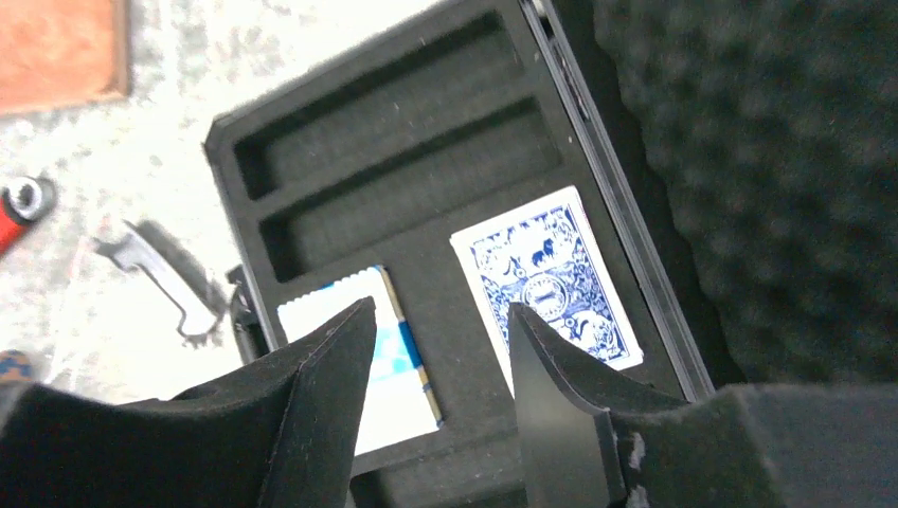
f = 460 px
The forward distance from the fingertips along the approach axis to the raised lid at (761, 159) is 0.068 m.
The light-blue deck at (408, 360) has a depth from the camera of 0.238 m.
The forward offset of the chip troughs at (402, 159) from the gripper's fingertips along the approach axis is 0.125 m.
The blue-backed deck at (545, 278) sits 0.091 m from the gripper's fingertips.
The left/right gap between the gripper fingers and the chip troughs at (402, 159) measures 0.025 m to the left.
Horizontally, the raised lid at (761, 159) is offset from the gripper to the right.
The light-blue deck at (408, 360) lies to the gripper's left.
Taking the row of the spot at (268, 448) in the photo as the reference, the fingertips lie above it.
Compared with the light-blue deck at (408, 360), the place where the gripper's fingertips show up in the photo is higher.
